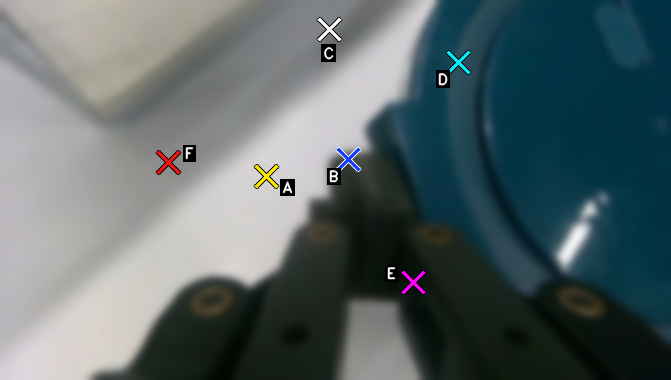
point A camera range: 5.9 inches
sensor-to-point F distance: 5.7 inches
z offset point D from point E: 1.1 inches
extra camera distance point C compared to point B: 2.1 inches
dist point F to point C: 3.9 inches
